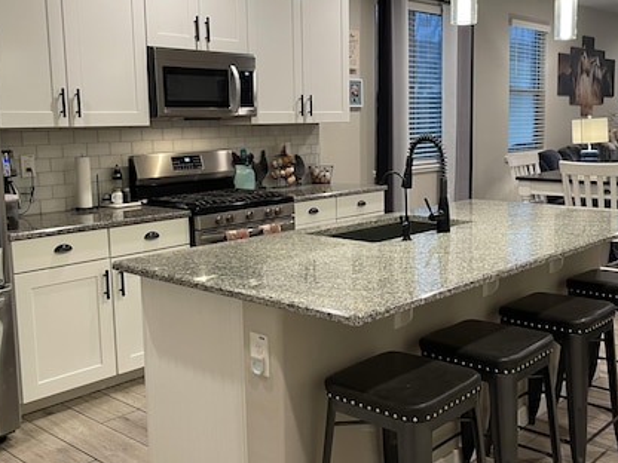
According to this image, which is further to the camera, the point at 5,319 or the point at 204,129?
the point at 204,129

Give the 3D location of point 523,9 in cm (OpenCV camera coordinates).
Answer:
(233, -241, 748)

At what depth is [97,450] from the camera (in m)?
3.06

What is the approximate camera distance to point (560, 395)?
11.1ft

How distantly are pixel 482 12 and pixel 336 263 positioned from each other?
5330 mm

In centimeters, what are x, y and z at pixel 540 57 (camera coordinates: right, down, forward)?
(264, -200, 789)

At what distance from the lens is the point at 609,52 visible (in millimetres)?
9326

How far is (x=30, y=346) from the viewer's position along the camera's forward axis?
332 centimetres

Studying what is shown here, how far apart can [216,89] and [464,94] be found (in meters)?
3.07

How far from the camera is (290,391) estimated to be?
2076 millimetres

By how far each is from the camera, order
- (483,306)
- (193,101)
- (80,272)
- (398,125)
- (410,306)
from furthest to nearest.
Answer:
(398,125) → (193,101) → (80,272) → (483,306) → (410,306)

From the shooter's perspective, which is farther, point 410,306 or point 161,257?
point 161,257

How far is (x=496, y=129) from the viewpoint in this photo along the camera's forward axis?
7.29m

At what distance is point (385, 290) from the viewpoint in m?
1.97

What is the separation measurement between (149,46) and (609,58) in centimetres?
745

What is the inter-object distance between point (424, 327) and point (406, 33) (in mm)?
3778

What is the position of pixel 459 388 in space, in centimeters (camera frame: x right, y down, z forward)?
(43, 44, 199)

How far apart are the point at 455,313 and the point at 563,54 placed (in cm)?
651

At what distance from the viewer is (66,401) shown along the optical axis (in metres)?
3.59

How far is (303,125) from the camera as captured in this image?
5.25 m

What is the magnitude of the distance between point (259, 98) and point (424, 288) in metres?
2.86

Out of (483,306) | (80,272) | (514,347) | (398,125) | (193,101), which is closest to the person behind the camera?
(514,347)

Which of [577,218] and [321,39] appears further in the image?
[321,39]
